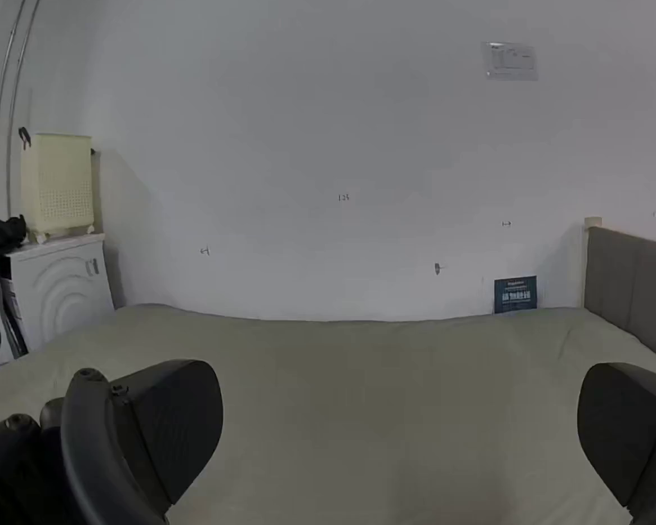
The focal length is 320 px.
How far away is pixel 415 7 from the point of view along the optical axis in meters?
0.940

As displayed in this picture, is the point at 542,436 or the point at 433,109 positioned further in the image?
the point at 433,109

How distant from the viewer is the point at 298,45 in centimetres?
108.9

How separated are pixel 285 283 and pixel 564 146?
123.9 cm

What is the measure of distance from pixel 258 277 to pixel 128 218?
0.804 meters

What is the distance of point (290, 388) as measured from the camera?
2.647ft

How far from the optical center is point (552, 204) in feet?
3.237

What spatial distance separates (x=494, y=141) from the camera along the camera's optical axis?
995mm

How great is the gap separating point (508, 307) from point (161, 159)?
164.1 cm

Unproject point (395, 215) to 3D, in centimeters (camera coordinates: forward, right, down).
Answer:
(114.7, 24.6, -17.1)

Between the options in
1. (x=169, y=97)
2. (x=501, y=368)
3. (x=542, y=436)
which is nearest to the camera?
(x=542, y=436)

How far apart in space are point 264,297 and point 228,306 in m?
0.193

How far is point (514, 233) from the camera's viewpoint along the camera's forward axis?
105.1cm

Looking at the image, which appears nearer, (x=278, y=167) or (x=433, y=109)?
(x=433, y=109)

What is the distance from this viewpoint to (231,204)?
1.302 metres

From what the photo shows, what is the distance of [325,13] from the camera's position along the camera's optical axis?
1032mm

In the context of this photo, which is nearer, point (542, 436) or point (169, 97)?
point (542, 436)

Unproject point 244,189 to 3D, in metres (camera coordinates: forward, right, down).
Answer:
(1.272, -0.347, -0.284)

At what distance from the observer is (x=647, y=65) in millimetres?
698

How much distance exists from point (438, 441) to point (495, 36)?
1.336 metres

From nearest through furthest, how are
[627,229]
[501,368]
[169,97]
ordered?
[501,368], [627,229], [169,97]

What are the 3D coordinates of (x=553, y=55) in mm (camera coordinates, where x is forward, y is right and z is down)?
(842, 853, -801)

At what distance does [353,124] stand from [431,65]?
0.376m
